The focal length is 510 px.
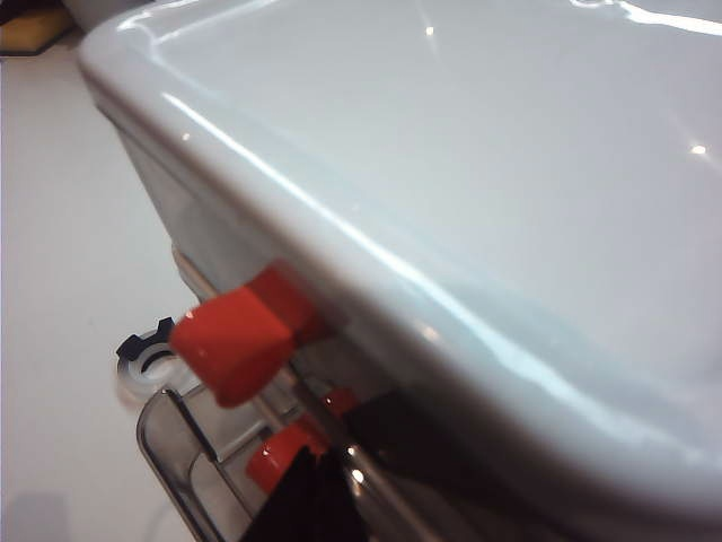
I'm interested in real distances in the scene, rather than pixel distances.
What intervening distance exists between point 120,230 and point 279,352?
42.0 cm

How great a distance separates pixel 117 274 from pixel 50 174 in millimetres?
192

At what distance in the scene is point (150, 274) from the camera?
405mm

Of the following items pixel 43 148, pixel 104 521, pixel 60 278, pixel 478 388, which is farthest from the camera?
pixel 43 148

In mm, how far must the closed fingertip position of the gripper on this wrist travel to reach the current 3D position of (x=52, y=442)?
291

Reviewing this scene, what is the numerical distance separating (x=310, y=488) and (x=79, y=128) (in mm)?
617

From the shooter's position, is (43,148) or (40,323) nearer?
(40,323)

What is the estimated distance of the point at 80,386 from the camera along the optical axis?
33.8 cm

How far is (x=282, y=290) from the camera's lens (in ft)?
0.285

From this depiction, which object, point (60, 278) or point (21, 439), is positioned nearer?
point (21, 439)

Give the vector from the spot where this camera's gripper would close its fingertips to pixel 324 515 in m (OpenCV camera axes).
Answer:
(0.002, 0.001, -0.016)

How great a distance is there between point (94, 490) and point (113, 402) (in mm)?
56

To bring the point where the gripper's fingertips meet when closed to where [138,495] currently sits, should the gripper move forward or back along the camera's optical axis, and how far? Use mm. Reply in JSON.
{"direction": "forward", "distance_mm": 190}

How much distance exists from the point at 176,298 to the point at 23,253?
0.534ft

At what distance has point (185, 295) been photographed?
38.6 centimetres

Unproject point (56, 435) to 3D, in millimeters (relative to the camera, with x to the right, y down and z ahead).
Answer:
(-190, 101, 315)

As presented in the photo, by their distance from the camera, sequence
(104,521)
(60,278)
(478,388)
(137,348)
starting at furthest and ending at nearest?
(60,278), (137,348), (104,521), (478,388)

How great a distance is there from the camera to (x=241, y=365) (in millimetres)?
78

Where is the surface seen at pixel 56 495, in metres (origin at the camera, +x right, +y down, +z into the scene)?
(-0.175, 0.127, 0.289)

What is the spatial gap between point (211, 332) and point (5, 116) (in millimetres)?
701

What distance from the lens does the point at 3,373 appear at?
1.152 feet

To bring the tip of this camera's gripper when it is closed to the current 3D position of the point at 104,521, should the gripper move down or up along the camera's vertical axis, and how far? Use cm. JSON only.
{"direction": "down", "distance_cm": 9.8}

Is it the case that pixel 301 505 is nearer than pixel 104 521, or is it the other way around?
pixel 301 505

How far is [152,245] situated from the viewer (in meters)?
0.430

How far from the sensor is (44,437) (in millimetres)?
315

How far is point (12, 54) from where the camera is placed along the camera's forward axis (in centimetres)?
74.7

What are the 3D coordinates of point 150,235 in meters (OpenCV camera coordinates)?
(-0.185, -0.029, 0.438)
